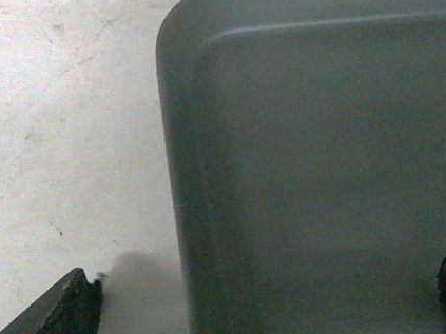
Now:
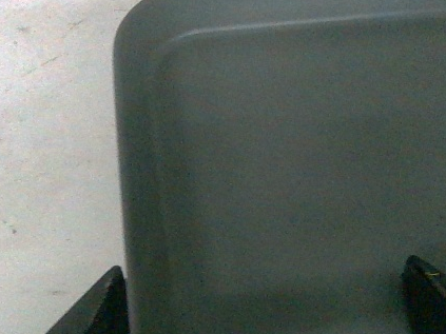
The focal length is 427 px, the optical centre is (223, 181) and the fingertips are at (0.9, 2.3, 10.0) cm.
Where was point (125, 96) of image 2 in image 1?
[169, 96]
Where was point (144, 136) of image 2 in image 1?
[186, 139]
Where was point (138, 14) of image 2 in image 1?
[179, 13]
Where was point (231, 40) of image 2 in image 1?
[269, 41]
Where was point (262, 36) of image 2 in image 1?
[300, 36]
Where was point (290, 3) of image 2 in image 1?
[324, 2]
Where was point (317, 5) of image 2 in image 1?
[349, 5]
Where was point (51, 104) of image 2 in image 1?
[89, 105]
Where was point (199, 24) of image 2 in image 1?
[238, 23]
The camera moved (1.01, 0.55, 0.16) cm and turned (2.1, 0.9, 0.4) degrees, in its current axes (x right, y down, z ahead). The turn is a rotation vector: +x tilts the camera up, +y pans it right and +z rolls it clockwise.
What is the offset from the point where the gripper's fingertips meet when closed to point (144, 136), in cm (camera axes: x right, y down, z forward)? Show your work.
In image 1: (186, 139)
Lens distortion: small
Without the rotation = (186, 139) rotated by (-2.1, -0.9, -0.4) degrees = (179, 155)
Parallax in x = 179 − 144 = 35 px
Pixels from centre = 179 − 223 = -44 px
Depth = (focal length × move right − pixels from centre × move ahead) / parallax = (427 × 1.01 − (-44) × 0.16) / 35 = (431.27 − (-7.04)) / 35 = 438.31 / 35 = 12.5 cm
Right of the camera = (x − centre x) × depth / focal length = (144 − 223) × 12.5 / 427 = -2.3 cm
Down from the camera = (y − centre y) × depth / focal length = (136 − 181) × 12.5 / 427 = -1.3 cm
From the fingertips = (right, down, depth) − fingertips = (-2.3, -1.3, 12.5) − (0.9, 2.3, 10.0) = (-3.2, -3.6, 2.5) cm
Would closing now pinch that exact spot? no
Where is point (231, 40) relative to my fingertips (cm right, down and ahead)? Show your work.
In image 1: (269, 41)
Lens distortion: small
Without the rotation = (269, 41) rotated by (-2.1, -0.9, -0.4) degrees = (261, 58)
Parallax in x = 261 − 231 = 30 px
Pixels from centre = 261 − 223 = 38 px
Depth = (focal length × move right − pixels from centre × move ahead) / parallax = (427 × 1.01 − 38 × 0.16) / 30 = (431.27 − 6.08) / 30 = 425.19 / 30 = 14.2 cm
Right of the camera = (x − centre x) × depth / focal length = (231 − 223) × 14.2 / 427 = 0.3 cm
Down from the camera = (y − centre y) × depth / focal length = (40 − 181) × 14.2 / 427 = -4.7 cm
From the fingertips = (right, down, depth) − fingertips = (0.3, -4.7, 14.2) − (0.9, 2.3, 10.0) = (-0.6, -7.0, 4.2) cm
Would closing now pinch that exact spot? no
